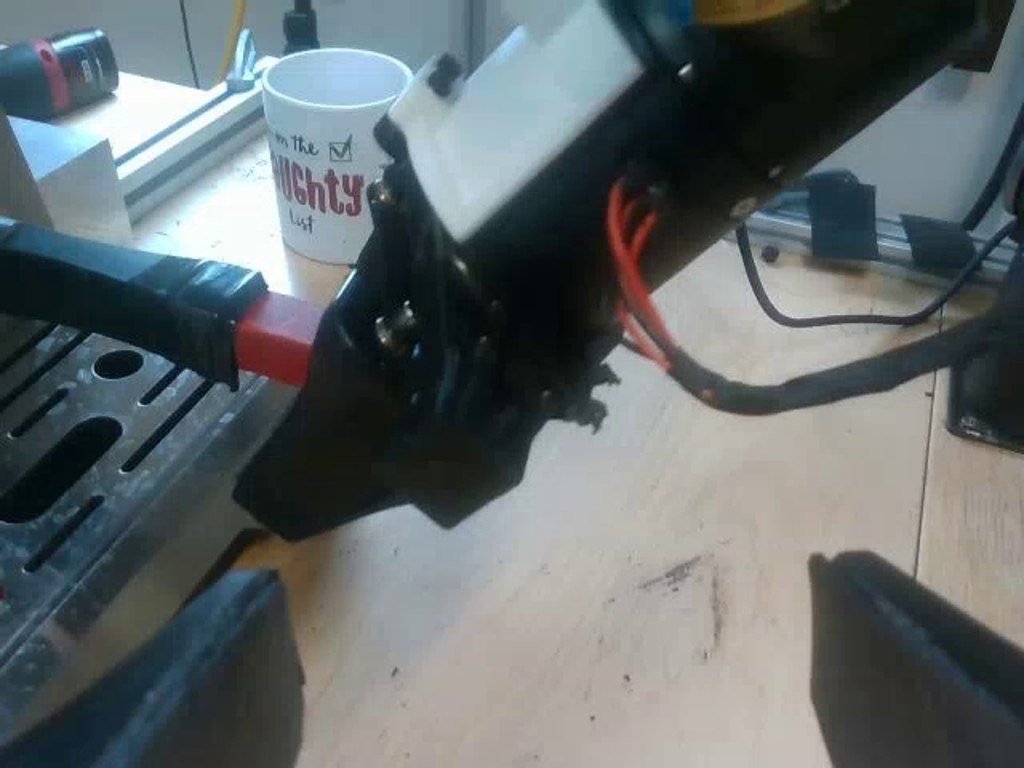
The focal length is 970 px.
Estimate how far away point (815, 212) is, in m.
0.586
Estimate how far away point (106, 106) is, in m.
0.682
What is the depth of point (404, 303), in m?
0.227
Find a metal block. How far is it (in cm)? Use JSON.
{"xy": [64, 180], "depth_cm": 46.5}
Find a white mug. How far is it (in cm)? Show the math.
Position in the image: (328, 152)
Opposite edges: (289, 250), (345, 48)
Apparent size = sqrt((345 - 289)^2 + (250 - 48)^2) = 210 px
Real size: about 11.8 cm
Depth = focal length * real size / apparent size = 970 * 11.8 / 210 = 54.5 cm
